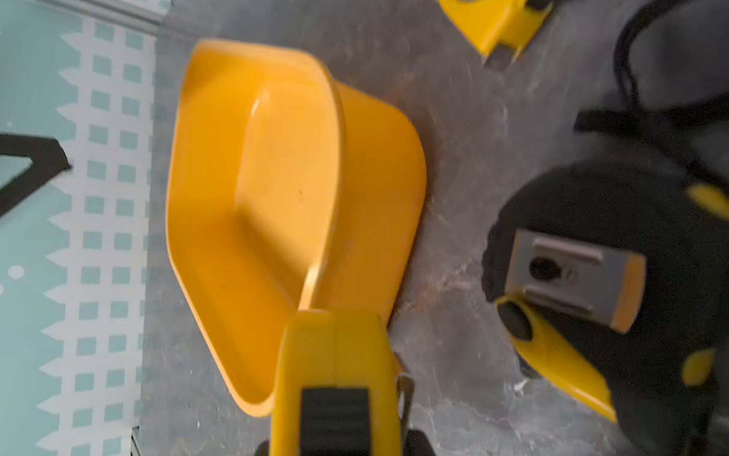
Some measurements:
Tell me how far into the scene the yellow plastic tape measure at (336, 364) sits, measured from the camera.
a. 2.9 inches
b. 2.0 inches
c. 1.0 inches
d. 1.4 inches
a.
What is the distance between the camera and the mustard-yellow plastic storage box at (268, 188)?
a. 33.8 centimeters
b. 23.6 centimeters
a.
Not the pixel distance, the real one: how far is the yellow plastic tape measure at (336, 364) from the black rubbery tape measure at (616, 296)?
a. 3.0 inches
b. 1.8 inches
a.
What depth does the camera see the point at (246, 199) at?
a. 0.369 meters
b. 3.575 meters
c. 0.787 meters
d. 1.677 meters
a.
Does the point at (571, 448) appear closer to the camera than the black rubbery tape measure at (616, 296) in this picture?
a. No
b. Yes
a.
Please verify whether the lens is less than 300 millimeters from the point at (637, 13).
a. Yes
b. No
a.
